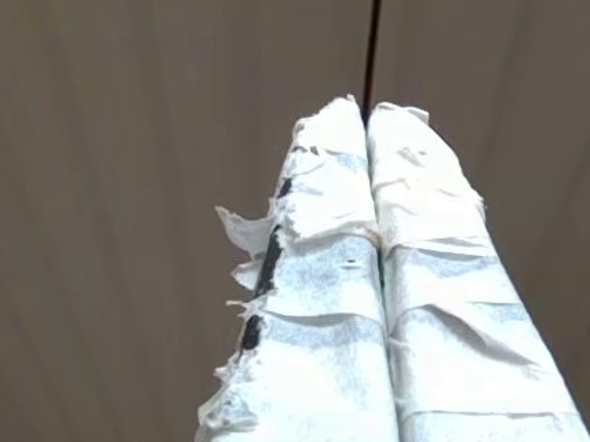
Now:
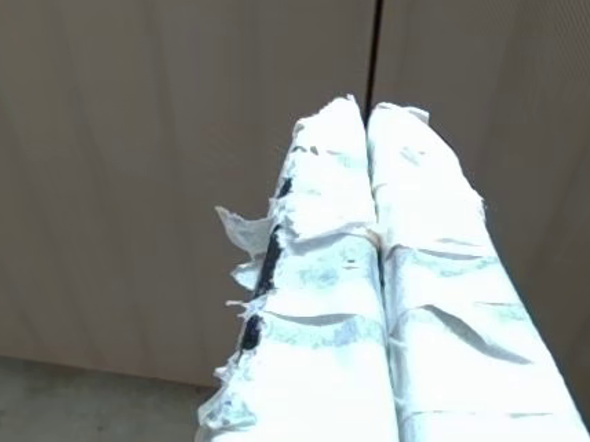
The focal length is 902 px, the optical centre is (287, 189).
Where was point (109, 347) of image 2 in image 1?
out of view
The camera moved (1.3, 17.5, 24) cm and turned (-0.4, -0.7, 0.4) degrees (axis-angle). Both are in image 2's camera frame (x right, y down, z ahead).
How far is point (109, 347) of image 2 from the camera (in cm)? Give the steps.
Match in image 1: out of view, so can't triangulate
Depth by eye ≈ 69.8 cm
